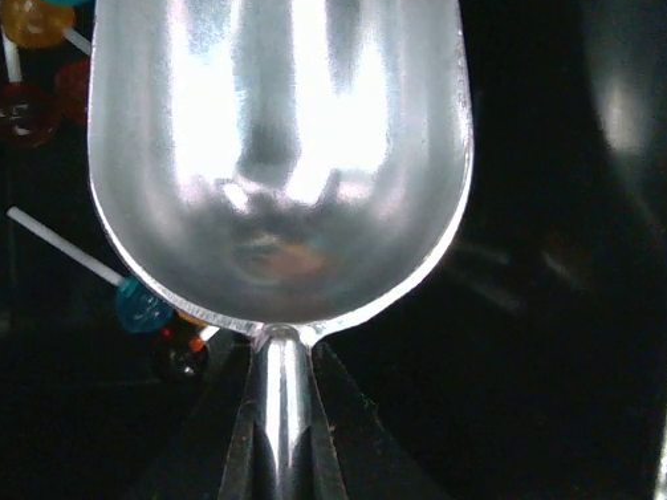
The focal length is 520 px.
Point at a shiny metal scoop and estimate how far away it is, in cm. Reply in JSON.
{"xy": [280, 138], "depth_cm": 10.1}
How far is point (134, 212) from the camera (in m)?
0.085
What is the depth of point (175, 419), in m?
0.145
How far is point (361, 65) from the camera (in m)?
0.100
